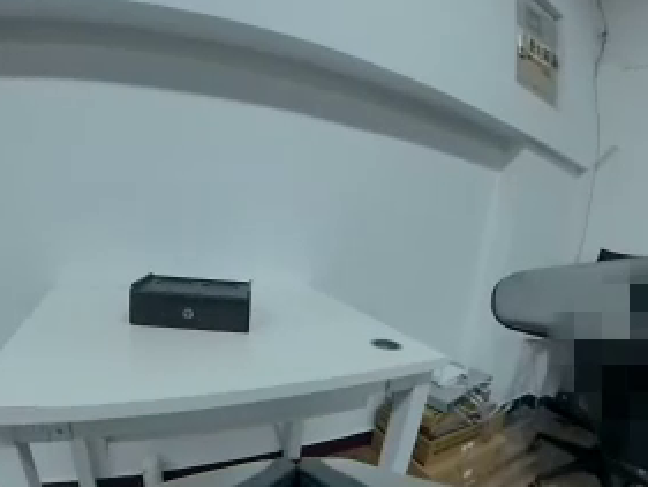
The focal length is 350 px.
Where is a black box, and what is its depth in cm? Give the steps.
Position in the image: (190, 305)
Edge pixels: (129, 298), (251, 308)
Span in the image = sqrt((251 - 129)^2 + (308 - 298)^2) = 122 px
Physical span ≈ 25.2 cm
Depth = focal length * physical span / span in the image = 350 * 25.2 / 122 = 72.3 cm
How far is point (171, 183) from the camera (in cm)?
96.4
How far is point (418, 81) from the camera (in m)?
1.029
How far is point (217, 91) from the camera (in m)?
0.946
